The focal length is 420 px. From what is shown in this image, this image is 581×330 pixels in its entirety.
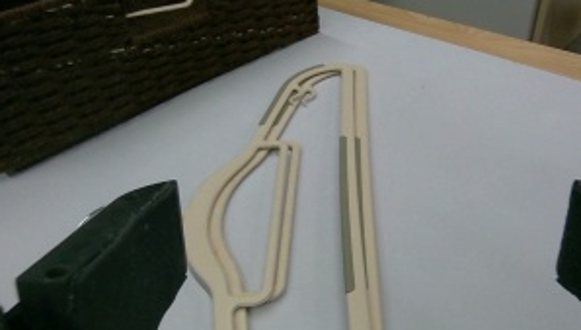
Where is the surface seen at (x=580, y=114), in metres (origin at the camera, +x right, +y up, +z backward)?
(0.247, 0.044, -0.338)

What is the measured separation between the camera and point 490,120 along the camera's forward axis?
35.2 centimetres

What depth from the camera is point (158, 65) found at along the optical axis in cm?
42.8

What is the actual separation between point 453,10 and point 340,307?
1550 millimetres

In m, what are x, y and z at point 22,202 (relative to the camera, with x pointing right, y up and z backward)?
(-0.215, -0.030, -0.361)

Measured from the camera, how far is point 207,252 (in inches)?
11.16

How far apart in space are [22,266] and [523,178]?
358 millimetres

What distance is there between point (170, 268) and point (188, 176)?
0.887ft

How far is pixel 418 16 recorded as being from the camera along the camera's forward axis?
1.903 feet

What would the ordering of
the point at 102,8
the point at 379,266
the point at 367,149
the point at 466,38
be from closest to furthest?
1. the point at 379,266
2. the point at 367,149
3. the point at 102,8
4. the point at 466,38

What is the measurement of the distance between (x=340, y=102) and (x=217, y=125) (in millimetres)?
119

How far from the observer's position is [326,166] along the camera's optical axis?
339 millimetres

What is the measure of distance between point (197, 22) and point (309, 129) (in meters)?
0.162

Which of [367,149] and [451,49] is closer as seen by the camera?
[367,149]

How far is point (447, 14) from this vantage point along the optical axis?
5.081 feet

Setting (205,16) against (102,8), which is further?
(205,16)

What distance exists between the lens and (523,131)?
33.3 centimetres

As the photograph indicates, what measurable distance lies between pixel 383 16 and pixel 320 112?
0.260m

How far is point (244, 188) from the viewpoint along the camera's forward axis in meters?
0.333

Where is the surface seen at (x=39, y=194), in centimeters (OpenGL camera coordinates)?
(-20.4, -2.4, -36.5)

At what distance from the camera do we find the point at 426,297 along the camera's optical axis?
0.236 metres

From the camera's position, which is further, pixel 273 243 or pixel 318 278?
pixel 273 243

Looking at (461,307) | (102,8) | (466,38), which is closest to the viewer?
(461,307)
